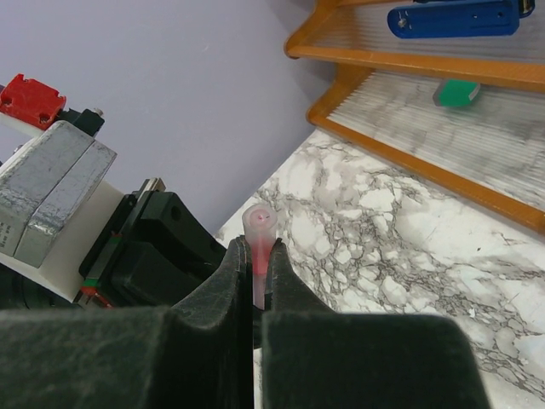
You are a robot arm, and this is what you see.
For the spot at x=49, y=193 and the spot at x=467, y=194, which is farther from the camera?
The spot at x=467, y=194.
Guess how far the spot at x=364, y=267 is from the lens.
41.6 cm.
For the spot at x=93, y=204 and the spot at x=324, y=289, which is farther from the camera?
The spot at x=324, y=289.
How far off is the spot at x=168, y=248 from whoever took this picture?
18.5 cm.
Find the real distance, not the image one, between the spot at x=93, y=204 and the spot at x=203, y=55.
52.6 cm.
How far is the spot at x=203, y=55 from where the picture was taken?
61.1 cm.
